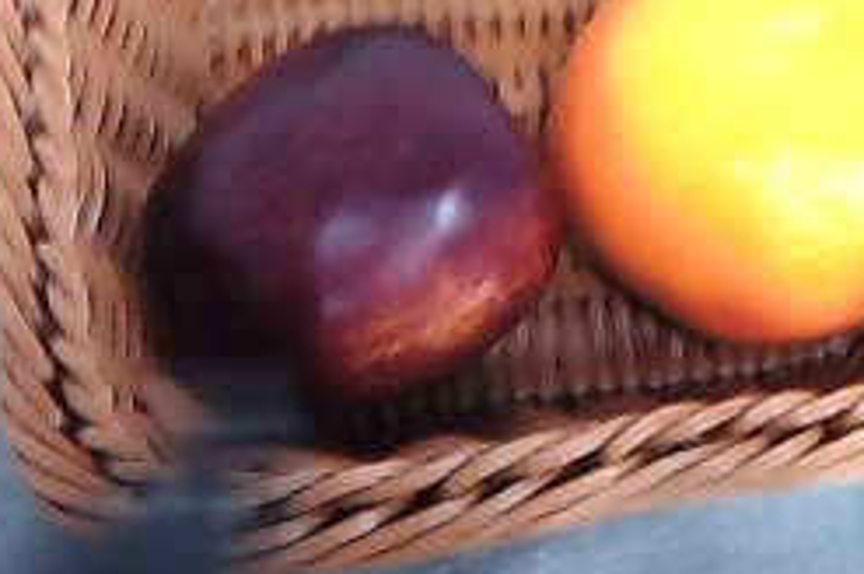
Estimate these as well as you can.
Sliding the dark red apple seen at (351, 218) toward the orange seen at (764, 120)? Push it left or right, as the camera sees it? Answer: right
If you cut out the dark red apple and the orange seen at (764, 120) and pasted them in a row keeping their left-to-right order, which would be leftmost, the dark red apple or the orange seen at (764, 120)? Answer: the dark red apple
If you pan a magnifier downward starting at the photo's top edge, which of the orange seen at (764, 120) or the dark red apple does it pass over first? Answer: the orange
